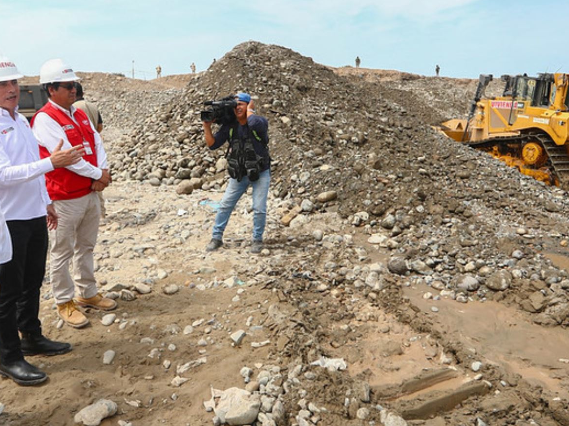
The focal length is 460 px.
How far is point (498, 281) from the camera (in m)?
4.652
